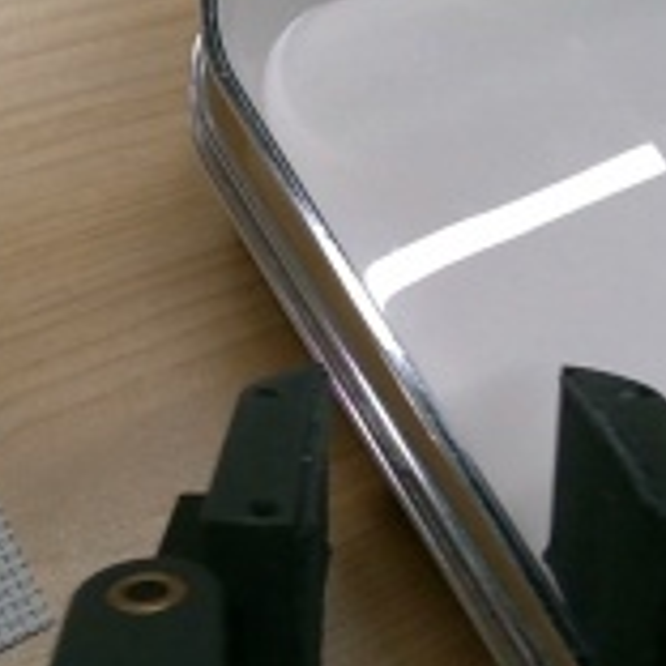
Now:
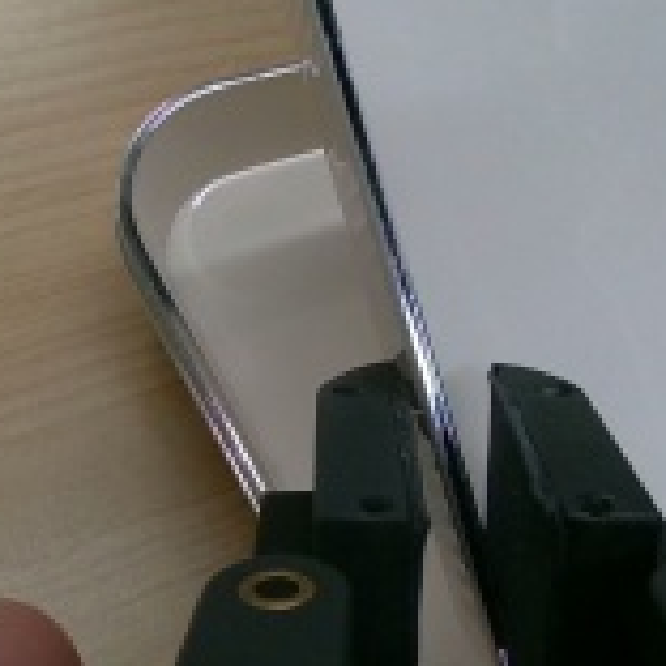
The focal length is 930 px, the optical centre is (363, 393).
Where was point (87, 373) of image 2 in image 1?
[170, 320]
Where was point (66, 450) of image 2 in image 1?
[152, 411]
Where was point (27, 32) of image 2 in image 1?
out of view
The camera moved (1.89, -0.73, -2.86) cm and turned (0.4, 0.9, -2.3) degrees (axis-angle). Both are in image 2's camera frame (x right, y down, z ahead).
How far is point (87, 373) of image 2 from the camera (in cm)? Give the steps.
Match in image 1: (170, 320)
Lens distortion: small
With the camera's turn undone = (170, 320) rotated by (-0.4, -0.9, 2.3) degrees = (158, 318)
Shift in x = 158 - 87 = 71 px
Pixels from centre = 158 - 363 = -205 px
Depth = (focal length · move right - pixels from centre · move ahead) / shift = (930 · 1.89 - (-205) · (-2.86)) / 71 = (1757.7 - 586.3) / 71 = 1171.4 / 71 = 16.5 cm
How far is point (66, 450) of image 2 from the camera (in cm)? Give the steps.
Match in image 1: (152, 411)
Lens distortion: small
With the camera's turn undone = (152, 411) rotated by (-0.4, -0.9, 2.3) degrees = (136, 409)
Shift in x = 136 - 66 = 70 px
Pixels from centre = 136 - 363 = -227 px
Depth = (focal length · move right - pixels from centre · move ahead) / shift = (930 · 1.89 - (-227) · (-2.86)) / 70 = (1757.7 - 649.22) / 70 = 1108.48 / 70 = 15.8 cm
